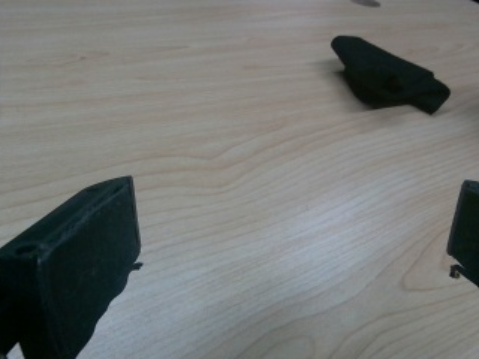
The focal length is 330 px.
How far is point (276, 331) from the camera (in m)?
0.132
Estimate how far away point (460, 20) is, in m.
0.498
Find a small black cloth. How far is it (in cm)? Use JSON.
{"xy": [389, 83], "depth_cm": 24.8}
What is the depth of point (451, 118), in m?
0.275
